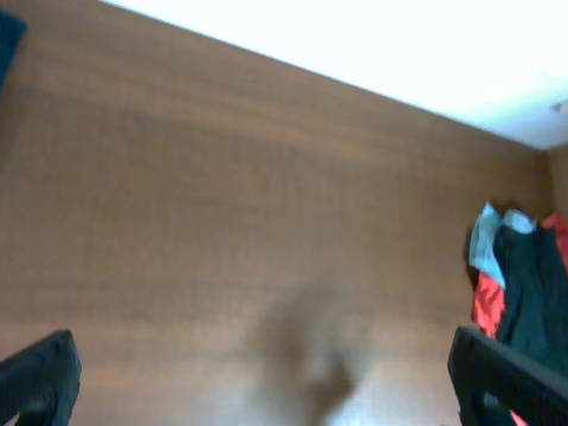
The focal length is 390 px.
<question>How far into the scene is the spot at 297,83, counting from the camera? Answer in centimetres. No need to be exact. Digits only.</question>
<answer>65</answer>
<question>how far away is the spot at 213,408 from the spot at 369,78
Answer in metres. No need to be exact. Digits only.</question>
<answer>0.59</answer>
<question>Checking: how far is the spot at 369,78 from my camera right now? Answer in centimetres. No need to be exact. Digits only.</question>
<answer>69</answer>
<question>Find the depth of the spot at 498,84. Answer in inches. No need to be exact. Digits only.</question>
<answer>28</answer>
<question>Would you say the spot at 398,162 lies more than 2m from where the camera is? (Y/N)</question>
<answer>N.</answer>
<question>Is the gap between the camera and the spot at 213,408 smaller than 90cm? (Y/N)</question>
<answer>Y.</answer>
